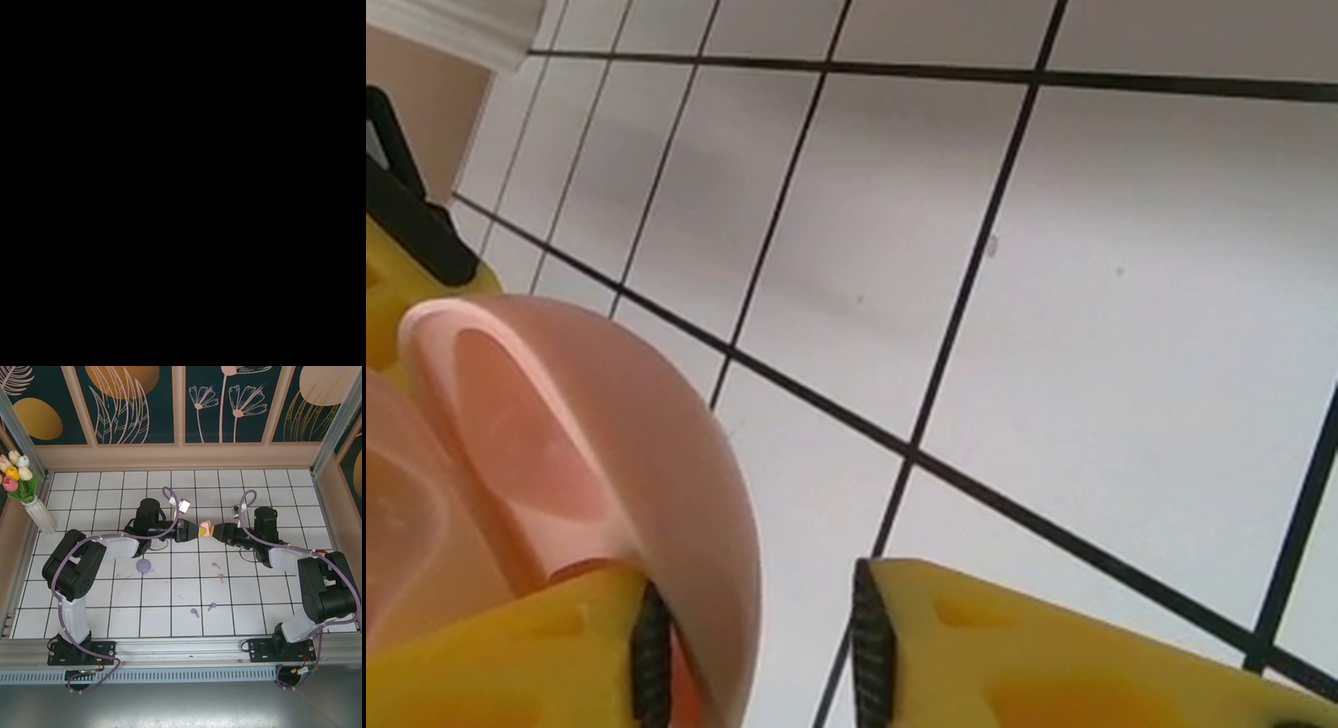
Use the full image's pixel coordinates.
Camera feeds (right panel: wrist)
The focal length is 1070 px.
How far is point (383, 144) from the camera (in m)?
0.17
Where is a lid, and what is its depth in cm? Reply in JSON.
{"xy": [594, 462], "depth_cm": 8.6}
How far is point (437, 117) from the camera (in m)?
0.75
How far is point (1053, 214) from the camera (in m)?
0.25
